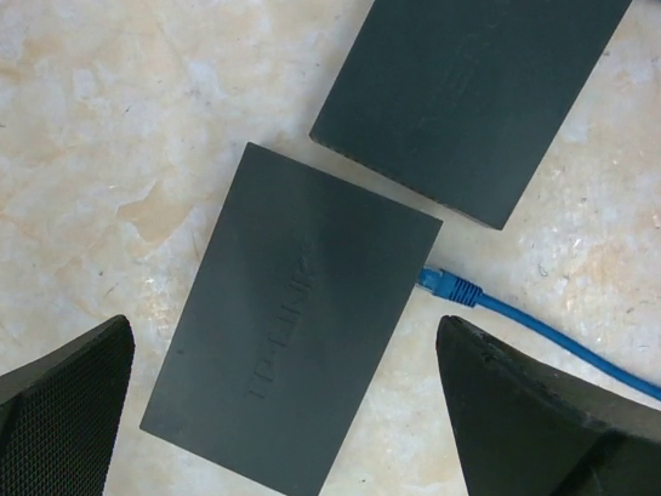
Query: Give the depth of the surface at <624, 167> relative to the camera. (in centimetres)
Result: Looks like 26.7 cm.
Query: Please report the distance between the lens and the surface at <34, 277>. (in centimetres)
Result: The depth is 28.3 cm.
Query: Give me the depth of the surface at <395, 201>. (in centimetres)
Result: 24.8 cm, roughly.
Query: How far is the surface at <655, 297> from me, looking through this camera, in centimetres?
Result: It's 27.3 cm away.
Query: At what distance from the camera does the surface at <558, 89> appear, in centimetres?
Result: 24.1 cm or so.
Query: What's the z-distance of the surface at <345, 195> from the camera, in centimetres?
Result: Close to 24.8 cm.
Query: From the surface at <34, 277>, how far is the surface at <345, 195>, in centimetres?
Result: 18.3 cm or so.
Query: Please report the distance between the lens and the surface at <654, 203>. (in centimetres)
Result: Roughly 26.8 cm from the viewpoint.
